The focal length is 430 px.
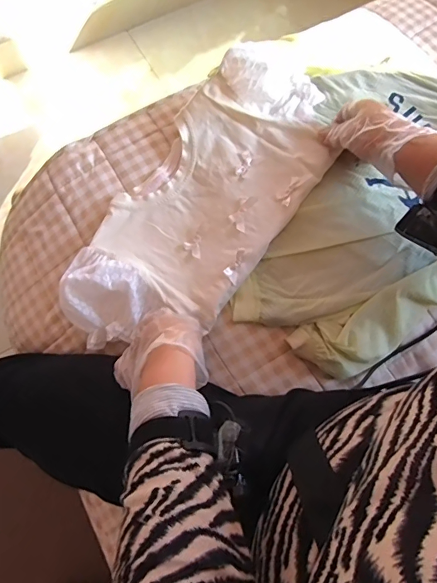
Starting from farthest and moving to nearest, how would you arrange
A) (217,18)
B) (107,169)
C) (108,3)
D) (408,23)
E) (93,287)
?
(217,18), (108,3), (408,23), (107,169), (93,287)

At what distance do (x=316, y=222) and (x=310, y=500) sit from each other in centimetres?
34.3

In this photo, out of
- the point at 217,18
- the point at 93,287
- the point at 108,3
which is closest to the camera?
the point at 93,287

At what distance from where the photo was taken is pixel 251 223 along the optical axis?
1.774ft

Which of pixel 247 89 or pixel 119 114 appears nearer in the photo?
pixel 247 89

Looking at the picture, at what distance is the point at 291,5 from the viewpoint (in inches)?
60.64

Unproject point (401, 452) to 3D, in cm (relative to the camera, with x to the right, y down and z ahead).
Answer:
(10.4, 9.2, 24.8)

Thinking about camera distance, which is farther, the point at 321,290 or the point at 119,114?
the point at 119,114

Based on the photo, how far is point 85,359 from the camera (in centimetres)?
57.6

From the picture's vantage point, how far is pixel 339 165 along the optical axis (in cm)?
58.3

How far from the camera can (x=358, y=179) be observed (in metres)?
0.574

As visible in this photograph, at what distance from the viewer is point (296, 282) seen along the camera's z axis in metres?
0.540

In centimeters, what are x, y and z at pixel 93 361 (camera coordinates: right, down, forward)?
(-16.6, 9.3, 57.5)

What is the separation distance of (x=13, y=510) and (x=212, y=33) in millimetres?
1475

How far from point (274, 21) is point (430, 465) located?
169.1 cm

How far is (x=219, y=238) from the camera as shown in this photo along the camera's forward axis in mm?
546

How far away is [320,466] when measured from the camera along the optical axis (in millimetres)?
332

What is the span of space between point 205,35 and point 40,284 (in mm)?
1161

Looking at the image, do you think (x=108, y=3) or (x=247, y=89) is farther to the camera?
(x=108, y=3)

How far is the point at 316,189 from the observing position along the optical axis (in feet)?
1.858

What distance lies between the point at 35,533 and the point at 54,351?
0.667 m

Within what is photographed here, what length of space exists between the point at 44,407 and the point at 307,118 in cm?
50.9

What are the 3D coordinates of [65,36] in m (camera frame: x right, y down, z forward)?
(-0.457, -0.762, 1.298)
